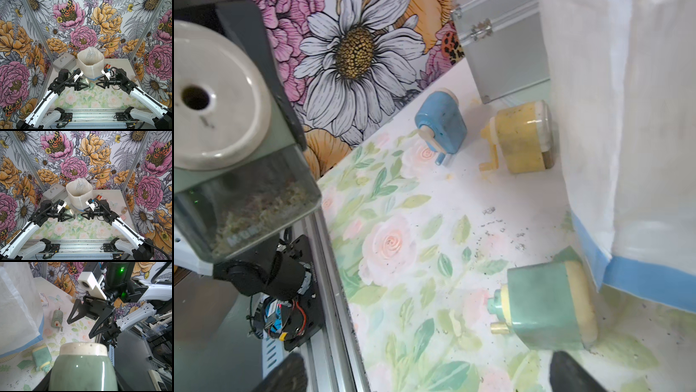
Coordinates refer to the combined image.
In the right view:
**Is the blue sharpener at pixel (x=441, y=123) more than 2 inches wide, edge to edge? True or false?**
true

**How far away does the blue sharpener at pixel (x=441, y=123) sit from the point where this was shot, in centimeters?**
44.5 centimeters

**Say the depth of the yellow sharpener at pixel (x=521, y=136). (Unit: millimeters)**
364 millimeters

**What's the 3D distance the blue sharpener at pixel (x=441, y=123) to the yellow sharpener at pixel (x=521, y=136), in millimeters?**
133 millimeters

